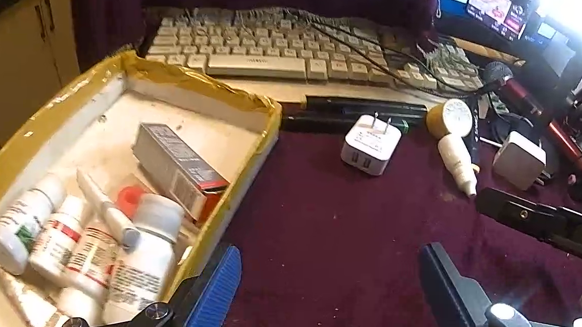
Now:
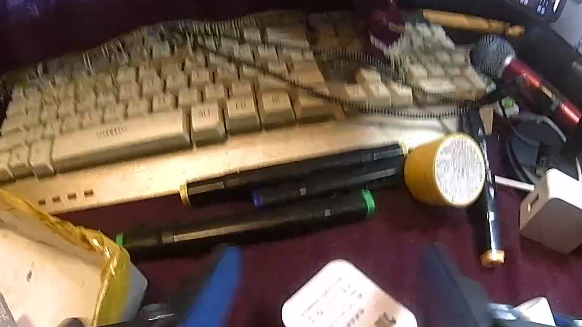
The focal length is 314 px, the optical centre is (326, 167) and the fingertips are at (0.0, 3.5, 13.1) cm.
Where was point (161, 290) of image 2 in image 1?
[282, 146]
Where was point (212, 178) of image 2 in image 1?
[321, 97]
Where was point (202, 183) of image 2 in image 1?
[315, 98]
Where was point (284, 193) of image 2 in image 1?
[359, 111]
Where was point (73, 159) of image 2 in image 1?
[226, 70]
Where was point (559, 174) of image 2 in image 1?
[517, 134]
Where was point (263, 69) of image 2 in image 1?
[352, 48]
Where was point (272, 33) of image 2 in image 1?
[357, 31]
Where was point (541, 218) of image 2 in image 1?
[504, 157]
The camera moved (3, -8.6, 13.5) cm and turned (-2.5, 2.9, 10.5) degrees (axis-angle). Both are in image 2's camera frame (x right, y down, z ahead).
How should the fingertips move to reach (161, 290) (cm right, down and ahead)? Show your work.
Match in image 1: (282, 146)
Lens distortion: too large to triangulate
Estimated depth ≈ 13.4 cm
Right of the camera ≈ -8.4 cm
Down from the camera ≈ 6.2 cm
From the fingertips = (right, down, depth) - fingertips = (-8.4, 6.2, 13.4) - (0.0, 3.5, 13.1) = (-8.4, 2.7, 0.3) cm
Would the fingertips close on that exact spot? no
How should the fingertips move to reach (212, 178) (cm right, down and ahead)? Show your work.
Match in image 1: (321, 97)
Lens distortion: small
Without the rotation = (321, 97) rotated by (2.5, -2.9, -10.5) degrees = (291, 86)
Shift in y = 86 - 178 = -92 px
Pixels from centre = 86 - 167 = -81 px
Depth = (focal length × move down - pixels from centre × move ahead) / shift = (314 × (-8.6) - (-81) × 13.5) / (-92) = (-2700.4 - (-1093.5)) / (-92) = -1606.9 / (-92) = 17.5 cm
Right of the camera ≈ -6.7 cm
Down from the camera ≈ 0.7 cm
From the fingertips = (right, down, depth) - fingertips = (-6.7, 0.7, 17.5) - (0.0, 3.5, 13.1) = (-6.7, -2.8, 4.4) cm
Would the fingertips close on that exact spot? no
